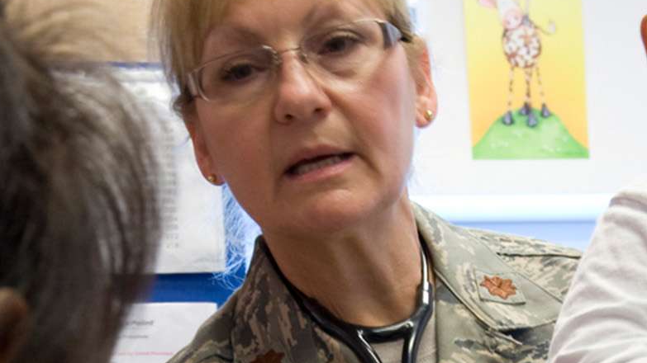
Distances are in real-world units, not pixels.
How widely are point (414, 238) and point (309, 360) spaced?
0.26 m

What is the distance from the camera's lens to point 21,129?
0.62 meters

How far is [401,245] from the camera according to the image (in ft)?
5.39

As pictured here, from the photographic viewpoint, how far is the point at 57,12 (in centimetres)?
70

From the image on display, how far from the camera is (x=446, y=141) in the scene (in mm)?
2910

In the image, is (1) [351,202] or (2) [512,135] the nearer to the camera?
(1) [351,202]

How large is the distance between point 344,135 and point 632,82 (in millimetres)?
1606

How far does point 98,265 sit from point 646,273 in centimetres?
62

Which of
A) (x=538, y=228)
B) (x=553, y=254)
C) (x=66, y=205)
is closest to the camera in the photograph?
(x=66, y=205)

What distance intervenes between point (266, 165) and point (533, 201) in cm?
144

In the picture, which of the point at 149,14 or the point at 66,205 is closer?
the point at 66,205

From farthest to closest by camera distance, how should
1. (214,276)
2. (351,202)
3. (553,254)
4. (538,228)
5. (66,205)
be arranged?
(538,228), (214,276), (553,254), (351,202), (66,205)

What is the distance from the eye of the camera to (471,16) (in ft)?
9.67

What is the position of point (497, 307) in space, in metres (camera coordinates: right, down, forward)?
(0.22, 0.16, 1.59)

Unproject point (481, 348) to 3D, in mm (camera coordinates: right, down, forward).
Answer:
(194, 207, 1542)

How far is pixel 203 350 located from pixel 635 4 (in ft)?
5.86

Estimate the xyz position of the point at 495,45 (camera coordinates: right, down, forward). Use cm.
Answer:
(40, -32, 294)

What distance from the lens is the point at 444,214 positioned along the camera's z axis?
2857mm

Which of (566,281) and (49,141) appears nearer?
(49,141)

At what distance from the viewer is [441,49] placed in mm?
2943

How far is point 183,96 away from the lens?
1.65 m

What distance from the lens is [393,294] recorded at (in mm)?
1612

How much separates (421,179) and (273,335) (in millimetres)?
1343
